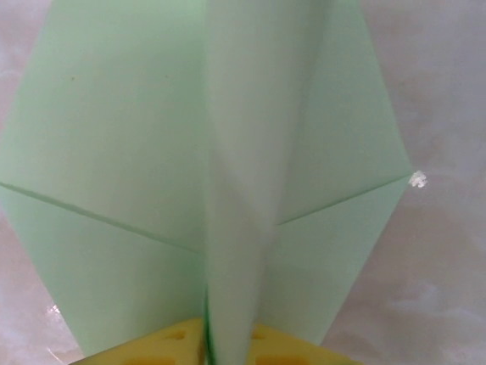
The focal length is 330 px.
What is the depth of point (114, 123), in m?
0.090
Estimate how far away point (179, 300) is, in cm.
9.7
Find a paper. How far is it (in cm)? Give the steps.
Location: (175, 127)
Edge pixels: (15, 99), (377, 237)
Span in pixels = sqrt((377 - 15)**2 + (237 - 99)**2) = 387 px
Physical span ~ 10.1 cm
Distance from the camera = focal length * physical span / span in pixels = 330 * 10.1 / 387 = 8.6 cm
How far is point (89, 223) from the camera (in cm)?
9.3
